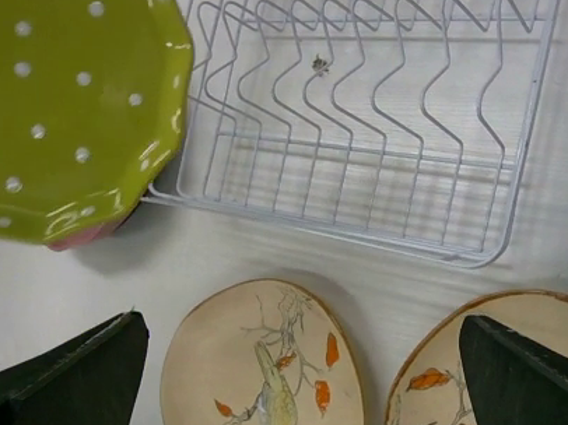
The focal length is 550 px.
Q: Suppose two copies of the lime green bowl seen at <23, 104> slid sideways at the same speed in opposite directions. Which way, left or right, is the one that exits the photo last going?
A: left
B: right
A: B
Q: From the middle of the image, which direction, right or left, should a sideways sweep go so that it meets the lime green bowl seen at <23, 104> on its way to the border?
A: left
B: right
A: A
